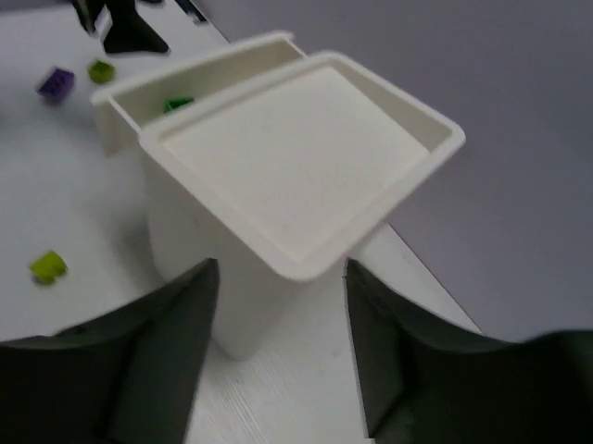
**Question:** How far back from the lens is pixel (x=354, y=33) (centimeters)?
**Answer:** 54.1 centimeters

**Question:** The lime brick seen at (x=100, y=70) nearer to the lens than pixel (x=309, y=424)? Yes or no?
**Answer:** no

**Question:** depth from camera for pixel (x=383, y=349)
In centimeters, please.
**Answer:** 8.7 centimeters

